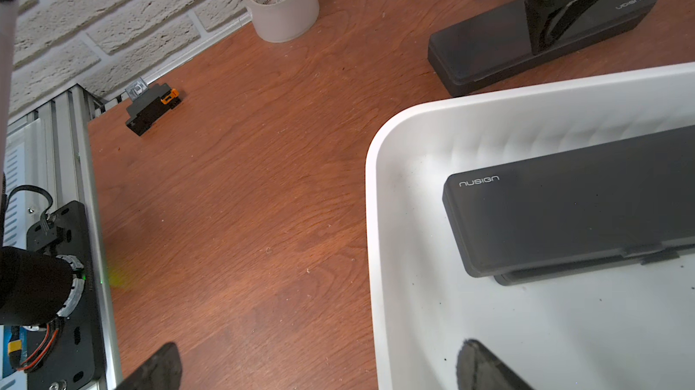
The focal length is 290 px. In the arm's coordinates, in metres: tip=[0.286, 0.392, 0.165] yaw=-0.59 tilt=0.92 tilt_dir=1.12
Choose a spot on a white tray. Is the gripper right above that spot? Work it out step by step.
White tray: pixel (627, 346)
Spot straight below the gripper: (359, 349)
Offset right in the image ≈ 0.180 m
Offset up in the image ≈ 0.003 m
Image right, in the arm's axes = (cos(yaw), sin(yaw)) = (cos(-0.59), sin(-0.59)) = (0.831, -0.556)
Image up, in the arm's axes = (-sin(yaw), cos(yaw)) = (0.556, 0.831)
Move = offset right · image right + offset up · image up = 0.180 · (0.831, -0.556) + 0.003 · (0.556, 0.831) = (0.151, -0.098) m
Target = tip + move = (0.286, 0.392) + (0.151, -0.098) = (0.437, 0.294) m
Length of the move = √(0.151² + (-0.098)²) = 0.180 m
Lined up (within 0.02 m)? 0.180 ≥ 0.02, so no
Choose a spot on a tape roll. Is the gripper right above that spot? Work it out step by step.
Tape roll: pixel (294, 18)
Spot straight below the gripper: (359, 349)
Offset right in the image ≈ -0.065 m
Offset up in the image ≈ 0.363 m
Image right, in the arm's axes = (cos(yaw), sin(yaw)) = (cos(-0.59), sin(-0.59)) = (0.831, -0.556)
Image up, in the arm's axes = (-sin(yaw), cos(yaw)) = (0.556, 0.831)
Move = offset right · image right + offset up · image up = -0.065 · (0.831, -0.556) + 0.363 · (0.556, 0.831) = (0.148, 0.338) m
Target = tip + move = (0.286, 0.392) + (0.148, 0.338) = (0.434, 0.730) m
Length of the move = √(0.148² + 0.338²) = 0.369 m
Lined up (within 0.02 m)? 0.369 ≥ 0.02, so no
